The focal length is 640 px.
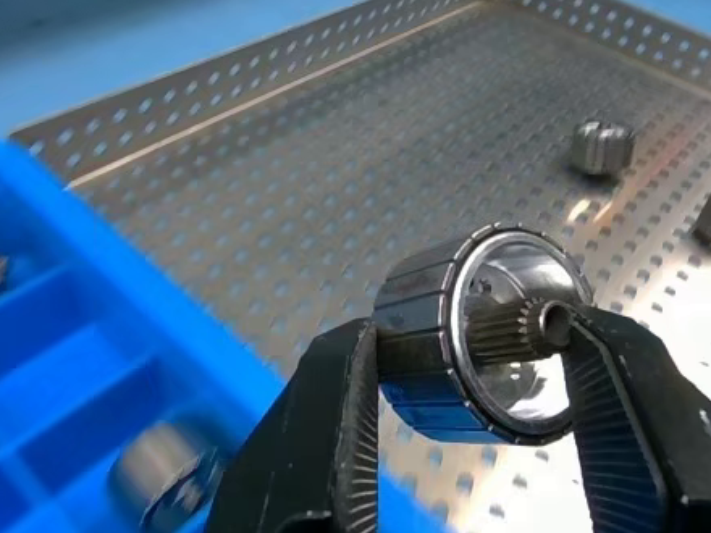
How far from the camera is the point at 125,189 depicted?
0.323m

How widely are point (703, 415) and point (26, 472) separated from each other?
187 mm

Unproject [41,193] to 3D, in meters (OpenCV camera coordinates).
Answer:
(-0.111, -0.026, 0.233)

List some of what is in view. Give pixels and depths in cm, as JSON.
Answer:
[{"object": "roller", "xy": [482, 346], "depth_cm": 9.6}]

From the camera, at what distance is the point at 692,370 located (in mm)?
263

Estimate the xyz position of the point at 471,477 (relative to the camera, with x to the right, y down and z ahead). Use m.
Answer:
(0.041, 0.074, 0.222)

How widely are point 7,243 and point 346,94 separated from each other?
213 mm

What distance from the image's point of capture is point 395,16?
1.438 ft

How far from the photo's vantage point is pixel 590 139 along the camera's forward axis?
0.335 meters

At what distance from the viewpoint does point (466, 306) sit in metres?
0.099

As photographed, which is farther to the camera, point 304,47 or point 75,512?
point 304,47

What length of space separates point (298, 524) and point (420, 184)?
0.950 feet

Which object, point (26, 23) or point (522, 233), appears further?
point (26, 23)

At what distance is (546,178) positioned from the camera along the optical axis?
1.153ft

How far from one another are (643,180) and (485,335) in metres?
0.304

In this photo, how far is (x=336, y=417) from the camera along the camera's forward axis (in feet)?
0.245

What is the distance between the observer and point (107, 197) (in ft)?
1.039

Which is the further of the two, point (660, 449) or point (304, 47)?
point (304, 47)
